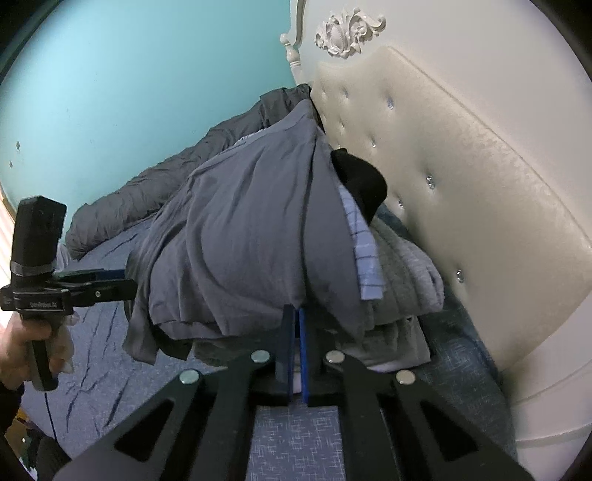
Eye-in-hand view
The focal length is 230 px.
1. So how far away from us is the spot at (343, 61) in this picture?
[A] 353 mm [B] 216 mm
A
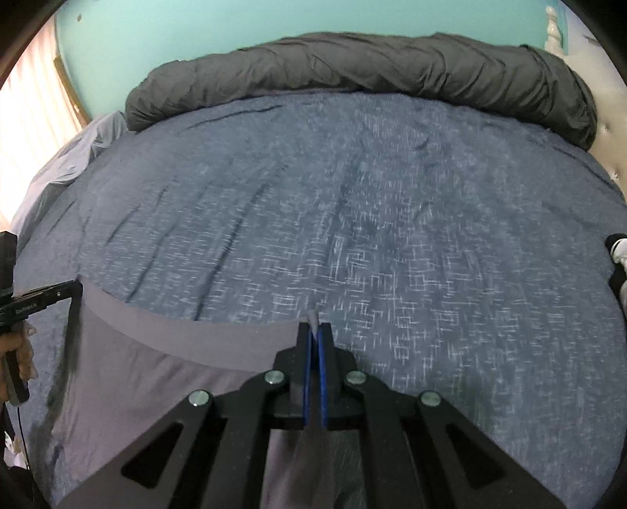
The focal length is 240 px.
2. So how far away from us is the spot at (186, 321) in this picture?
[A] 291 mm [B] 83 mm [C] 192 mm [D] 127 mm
C
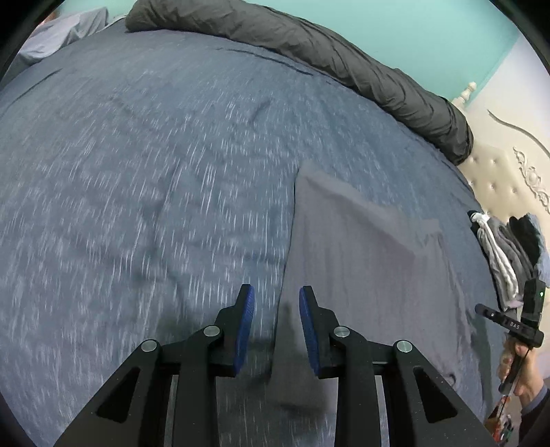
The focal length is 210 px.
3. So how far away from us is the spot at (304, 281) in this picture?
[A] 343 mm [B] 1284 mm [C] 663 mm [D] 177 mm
D
